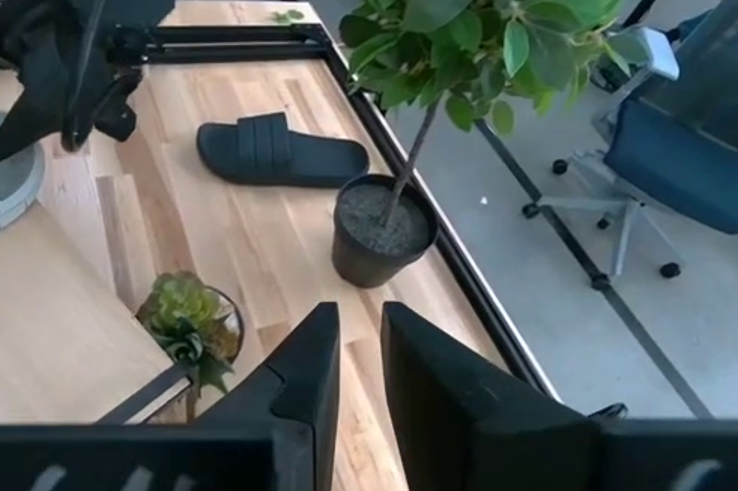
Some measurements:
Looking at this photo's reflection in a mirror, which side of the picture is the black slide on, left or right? right
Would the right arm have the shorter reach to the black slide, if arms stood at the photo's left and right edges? no
